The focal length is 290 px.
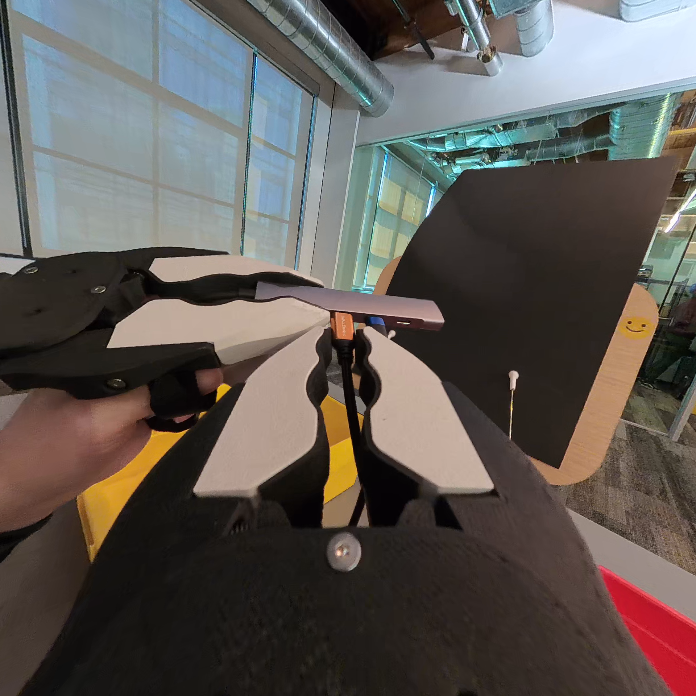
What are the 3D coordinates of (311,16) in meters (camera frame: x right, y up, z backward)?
(-0.269, 2.430, -2.138)

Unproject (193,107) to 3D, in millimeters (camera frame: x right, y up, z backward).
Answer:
(-1293, 2012, -2443)

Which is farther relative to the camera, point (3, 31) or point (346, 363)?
point (3, 31)

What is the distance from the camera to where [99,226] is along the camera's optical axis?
222.6cm

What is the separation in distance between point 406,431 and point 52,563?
0.386 metres

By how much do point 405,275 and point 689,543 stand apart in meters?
2.171

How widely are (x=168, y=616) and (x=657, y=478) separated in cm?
307.5

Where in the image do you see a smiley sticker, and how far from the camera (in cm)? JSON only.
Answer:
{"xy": [636, 327], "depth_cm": 29.7}

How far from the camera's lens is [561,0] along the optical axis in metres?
2.040

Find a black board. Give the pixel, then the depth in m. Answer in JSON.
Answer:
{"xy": [527, 301], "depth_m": 0.363}

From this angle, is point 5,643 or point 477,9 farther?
point 477,9

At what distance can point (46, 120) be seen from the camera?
1897mm

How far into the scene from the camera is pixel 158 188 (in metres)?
2.427

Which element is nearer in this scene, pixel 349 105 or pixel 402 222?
pixel 349 105

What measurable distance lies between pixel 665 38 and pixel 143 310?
10.360 feet

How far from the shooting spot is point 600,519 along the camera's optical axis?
4.996 feet

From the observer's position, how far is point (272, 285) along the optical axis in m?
0.156

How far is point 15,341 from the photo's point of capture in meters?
0.109

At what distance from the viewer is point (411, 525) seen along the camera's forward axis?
0.057 meters
